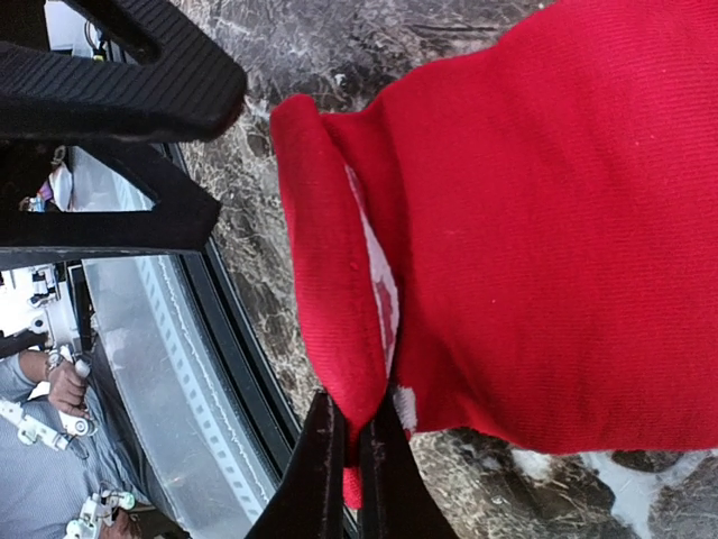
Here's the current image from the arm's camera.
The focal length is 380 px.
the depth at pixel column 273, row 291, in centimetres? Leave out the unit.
14.0
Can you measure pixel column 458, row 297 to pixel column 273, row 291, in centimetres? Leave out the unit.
8.3
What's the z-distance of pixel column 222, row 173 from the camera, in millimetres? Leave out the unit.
152
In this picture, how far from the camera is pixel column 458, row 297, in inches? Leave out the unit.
2.9
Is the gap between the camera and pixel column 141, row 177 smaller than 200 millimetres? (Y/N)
Y
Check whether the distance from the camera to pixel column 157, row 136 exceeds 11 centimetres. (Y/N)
N
